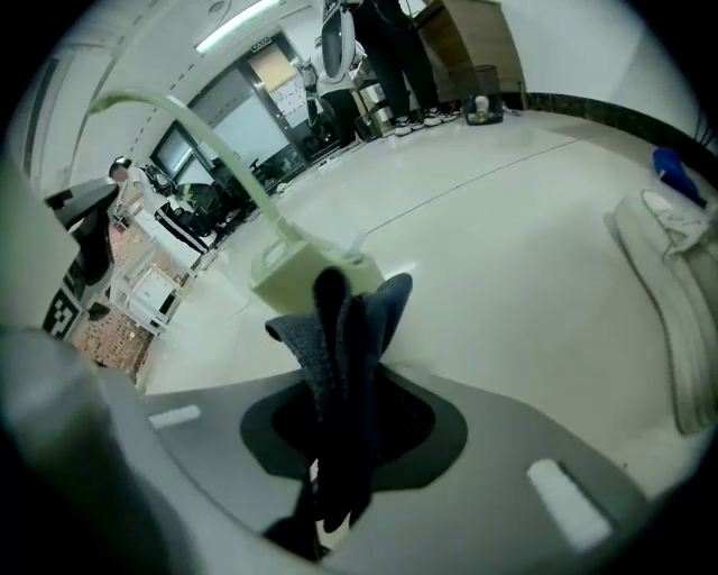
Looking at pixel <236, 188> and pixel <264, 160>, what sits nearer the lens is pixel <236, 188>.
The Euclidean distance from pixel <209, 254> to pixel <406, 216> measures 202cm.
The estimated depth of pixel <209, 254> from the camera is 142cm.
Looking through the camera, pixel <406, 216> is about 28cm away.
